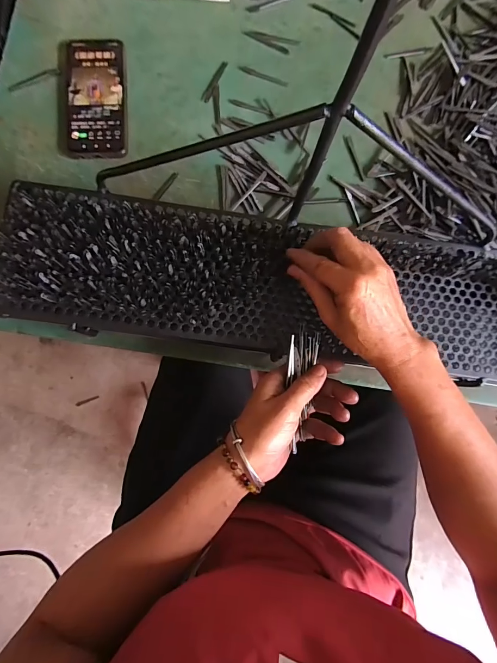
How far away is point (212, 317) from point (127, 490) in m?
0.291

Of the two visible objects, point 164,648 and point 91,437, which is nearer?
point 164,648

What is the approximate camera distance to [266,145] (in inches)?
17.63

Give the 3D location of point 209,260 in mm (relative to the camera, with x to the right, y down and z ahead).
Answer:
(-41, -74, 350)

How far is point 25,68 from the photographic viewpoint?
0.438 meters

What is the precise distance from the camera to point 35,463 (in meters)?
0.970

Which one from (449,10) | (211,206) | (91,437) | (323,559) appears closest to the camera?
(323,559)

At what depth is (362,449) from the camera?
448 millimetres

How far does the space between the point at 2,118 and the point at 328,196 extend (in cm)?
43.3

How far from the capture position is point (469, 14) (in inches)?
18.83

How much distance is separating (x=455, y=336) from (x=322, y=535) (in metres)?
0.254

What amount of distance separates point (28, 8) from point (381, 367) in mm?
640

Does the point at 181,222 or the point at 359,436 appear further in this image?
the point at 359,436

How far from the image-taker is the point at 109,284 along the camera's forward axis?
0.337m

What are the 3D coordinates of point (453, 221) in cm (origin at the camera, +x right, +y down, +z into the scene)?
(25.9, -13.9, 42.4)

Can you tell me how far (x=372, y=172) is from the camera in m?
0.446

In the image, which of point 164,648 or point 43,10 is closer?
point 164,648

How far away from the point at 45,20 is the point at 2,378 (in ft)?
2.980

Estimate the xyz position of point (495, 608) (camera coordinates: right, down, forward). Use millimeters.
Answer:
(203, 227, 275)

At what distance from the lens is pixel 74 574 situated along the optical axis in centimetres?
28.8

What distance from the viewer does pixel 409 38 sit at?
0.472m

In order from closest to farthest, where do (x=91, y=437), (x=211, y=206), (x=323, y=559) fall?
(x=323, y=559) < (x=211, y=206) < (x=91, y=437)

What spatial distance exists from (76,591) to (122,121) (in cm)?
51.3
